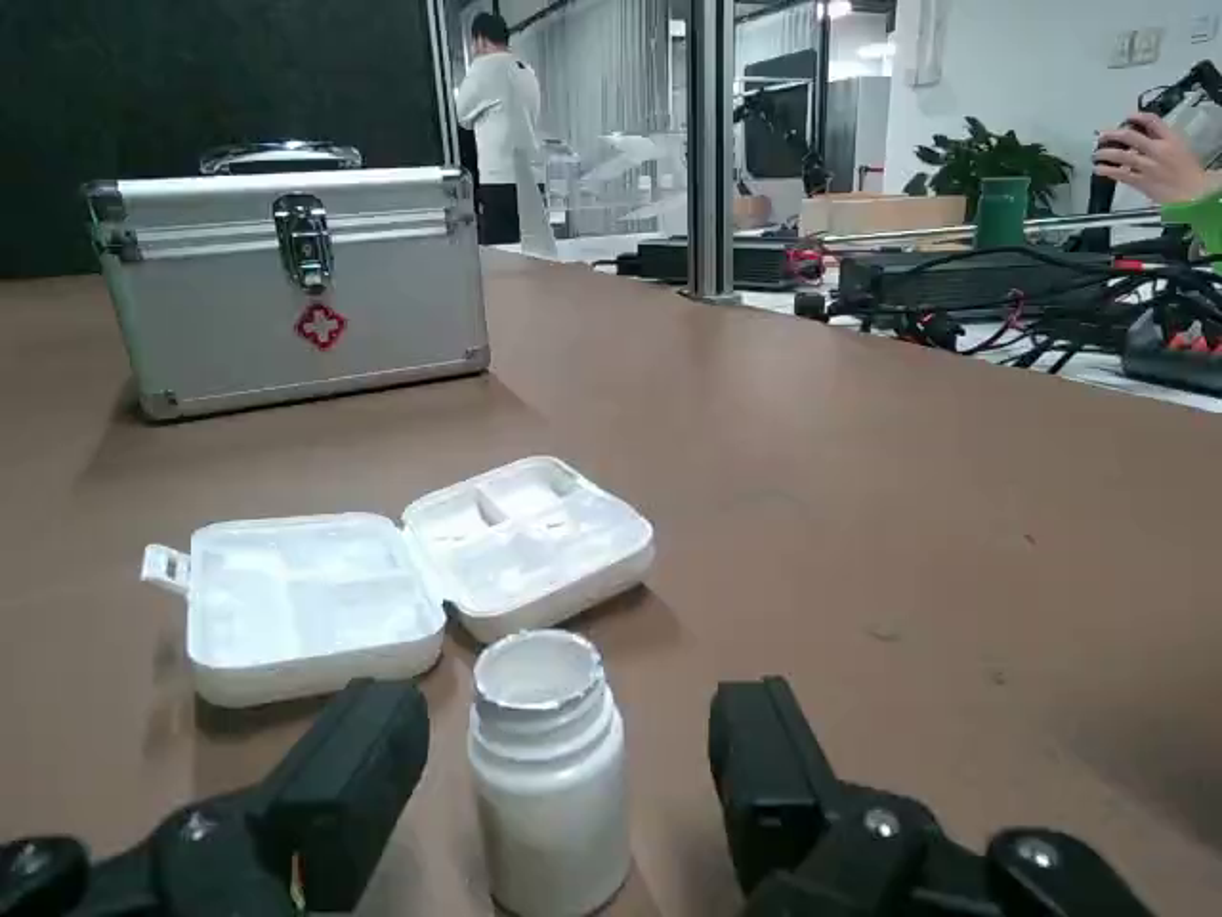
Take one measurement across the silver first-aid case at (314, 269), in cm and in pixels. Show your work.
Physical size ≈ 24.3 cm
Endpoints: (113, 301), (477, 245)
Size in pixels = sqrt((477 - 113)^2 + (301 - 245)^2) = 368 px
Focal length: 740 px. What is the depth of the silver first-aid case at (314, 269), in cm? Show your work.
Depth = focal length * physical size / size in pixels = 740 * 24.3 / 368 = 48.9 cm
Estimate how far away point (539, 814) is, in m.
0.142
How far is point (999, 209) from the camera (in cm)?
89.0
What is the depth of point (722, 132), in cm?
80.5
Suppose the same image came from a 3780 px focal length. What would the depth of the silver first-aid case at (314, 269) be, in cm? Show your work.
Depth = focal length * physical size / size in pixels = 3780 * 24.3 / 368 = 249.6 cm
